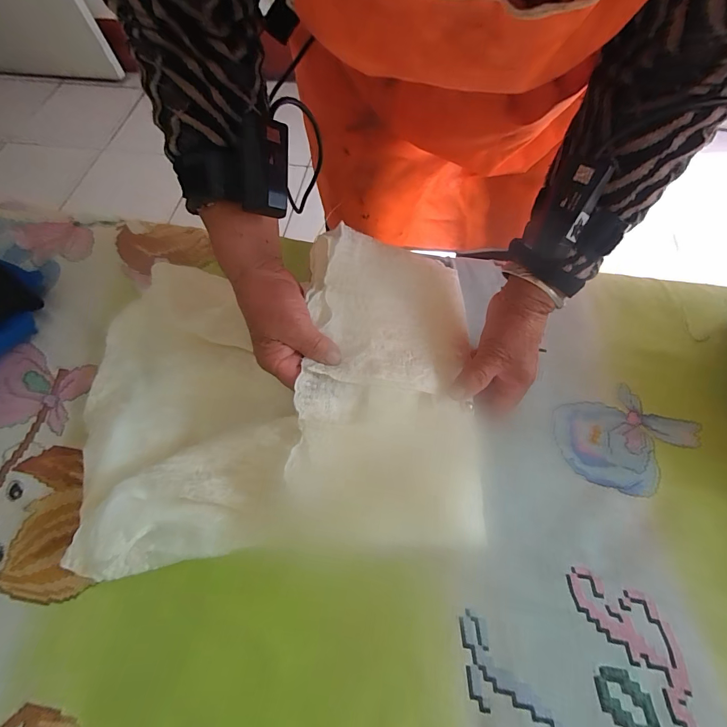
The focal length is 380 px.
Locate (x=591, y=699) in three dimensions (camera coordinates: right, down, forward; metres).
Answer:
(0.186, 0.270, 0.312)

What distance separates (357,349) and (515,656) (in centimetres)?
29.6

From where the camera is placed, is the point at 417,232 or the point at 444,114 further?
the point at 417,232

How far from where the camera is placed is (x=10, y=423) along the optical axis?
42.3cm

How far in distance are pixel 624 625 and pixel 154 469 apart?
17.13 inches

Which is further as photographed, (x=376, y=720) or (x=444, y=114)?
(x=444, y=114)

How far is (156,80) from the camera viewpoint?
27.9 cm

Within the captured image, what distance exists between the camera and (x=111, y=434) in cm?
39.2

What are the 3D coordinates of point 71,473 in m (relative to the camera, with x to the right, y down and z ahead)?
(-0.294, 0.109, 0.402)

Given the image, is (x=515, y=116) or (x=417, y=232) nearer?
(x=515, y=116)

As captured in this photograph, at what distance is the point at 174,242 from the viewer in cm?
52.4

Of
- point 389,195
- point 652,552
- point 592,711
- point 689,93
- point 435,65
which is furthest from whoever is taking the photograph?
point 389,195

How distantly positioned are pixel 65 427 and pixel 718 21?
0.612 metres

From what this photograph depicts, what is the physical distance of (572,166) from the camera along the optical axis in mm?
289

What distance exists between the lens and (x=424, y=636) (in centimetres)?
33.4

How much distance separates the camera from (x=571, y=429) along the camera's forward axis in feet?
1.329

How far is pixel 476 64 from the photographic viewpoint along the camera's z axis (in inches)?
7.73

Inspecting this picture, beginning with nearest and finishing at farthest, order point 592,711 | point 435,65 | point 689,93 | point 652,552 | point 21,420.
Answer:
point 435,65 → point 689,93 → point 592,711 → point 652,552 → point 21,420

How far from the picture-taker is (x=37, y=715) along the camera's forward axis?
1.062 feet

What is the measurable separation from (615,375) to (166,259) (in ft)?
1.892

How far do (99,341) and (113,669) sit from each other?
1.084 ft

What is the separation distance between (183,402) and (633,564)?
0.466 m

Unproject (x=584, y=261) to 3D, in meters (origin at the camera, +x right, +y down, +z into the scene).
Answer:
(0.184, -0.086, 0.304)
